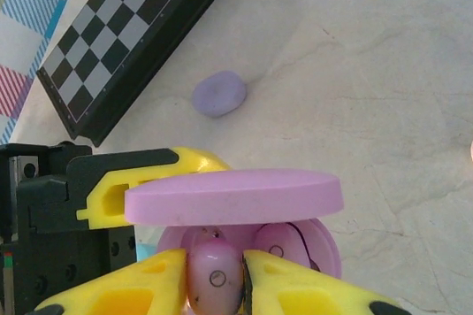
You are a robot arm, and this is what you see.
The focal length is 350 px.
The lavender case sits 364 millimetres from the camera.
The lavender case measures 61 millimetres across.
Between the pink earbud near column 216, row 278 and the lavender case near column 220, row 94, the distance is 293 millimetres.
